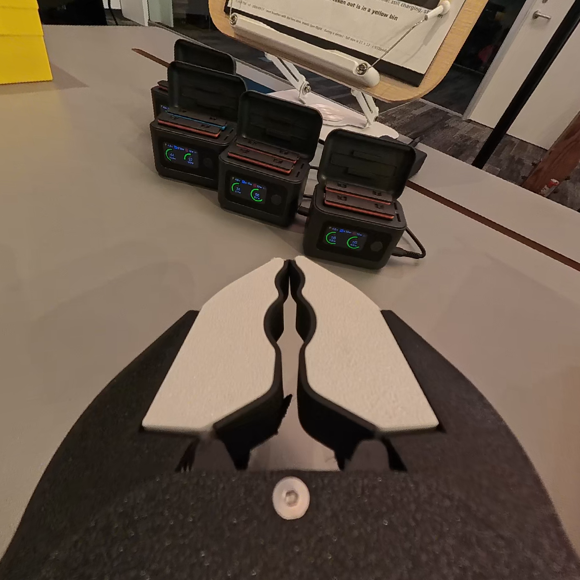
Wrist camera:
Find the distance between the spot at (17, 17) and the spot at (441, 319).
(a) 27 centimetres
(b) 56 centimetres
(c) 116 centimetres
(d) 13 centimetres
b
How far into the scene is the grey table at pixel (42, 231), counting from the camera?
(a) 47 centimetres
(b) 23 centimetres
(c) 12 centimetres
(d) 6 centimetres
b
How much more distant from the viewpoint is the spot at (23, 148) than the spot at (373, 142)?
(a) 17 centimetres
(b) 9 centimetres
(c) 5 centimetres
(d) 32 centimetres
c
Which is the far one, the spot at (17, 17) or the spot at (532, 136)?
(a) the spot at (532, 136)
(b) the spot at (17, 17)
a
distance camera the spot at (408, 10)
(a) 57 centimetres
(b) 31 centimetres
b
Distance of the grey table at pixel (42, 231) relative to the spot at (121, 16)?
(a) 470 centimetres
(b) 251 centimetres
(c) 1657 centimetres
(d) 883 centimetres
a
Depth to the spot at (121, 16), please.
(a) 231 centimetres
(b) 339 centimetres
b
